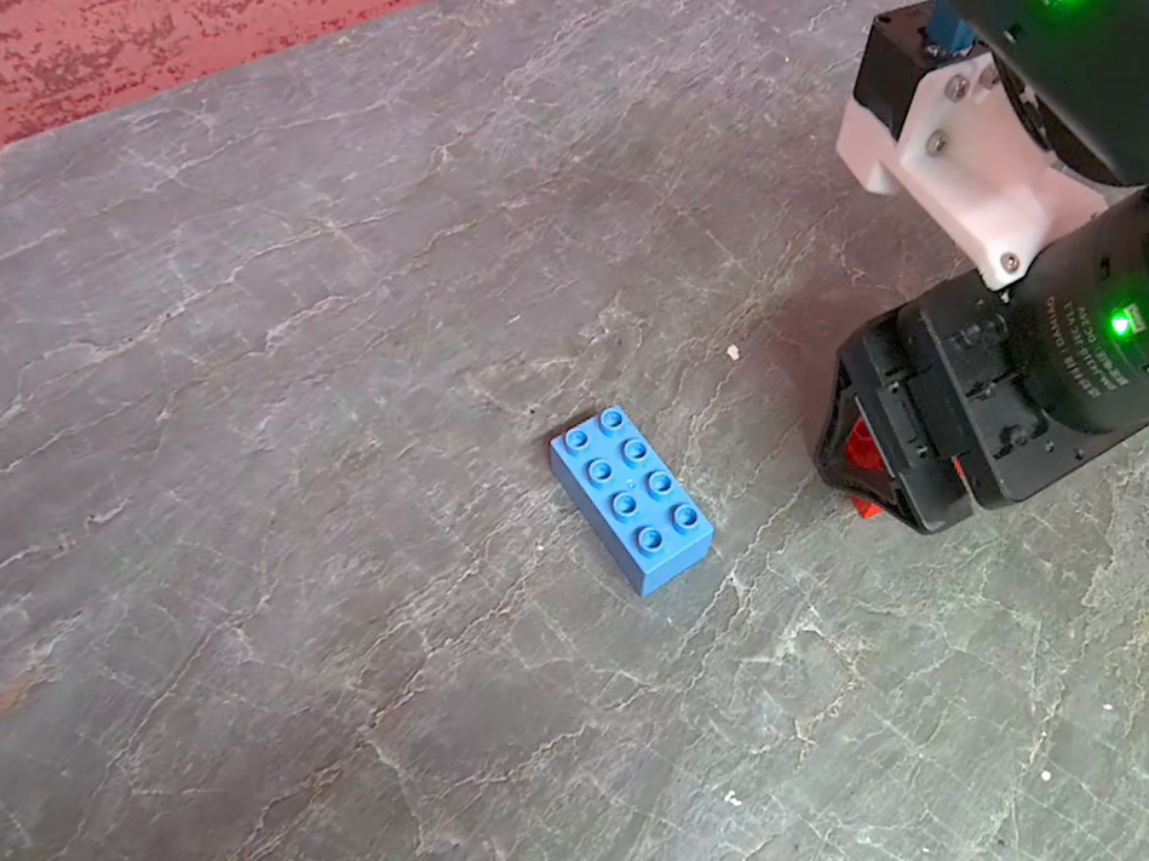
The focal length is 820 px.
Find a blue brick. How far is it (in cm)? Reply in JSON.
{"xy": [630, 498], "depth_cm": 30.0}
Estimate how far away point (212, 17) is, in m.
0.407
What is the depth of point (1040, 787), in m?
0.287
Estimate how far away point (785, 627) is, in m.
0.306
